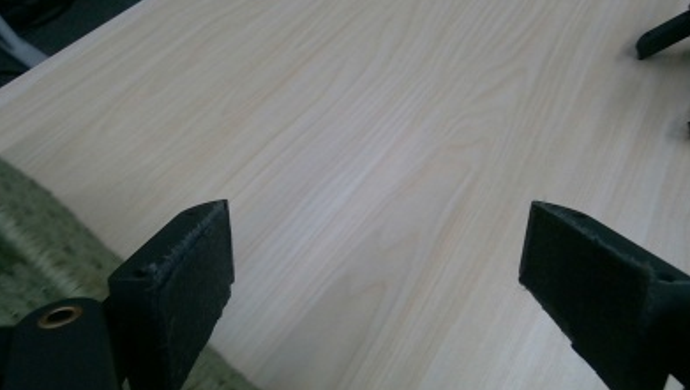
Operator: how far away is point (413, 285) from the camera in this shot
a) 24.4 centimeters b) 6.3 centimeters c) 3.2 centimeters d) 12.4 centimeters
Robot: a
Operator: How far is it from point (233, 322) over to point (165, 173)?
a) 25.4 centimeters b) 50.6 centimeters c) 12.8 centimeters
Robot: c
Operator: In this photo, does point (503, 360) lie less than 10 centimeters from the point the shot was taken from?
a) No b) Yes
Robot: a
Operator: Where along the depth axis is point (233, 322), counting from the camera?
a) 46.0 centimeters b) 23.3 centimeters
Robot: b
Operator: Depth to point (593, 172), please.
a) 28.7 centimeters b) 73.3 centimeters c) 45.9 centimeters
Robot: a
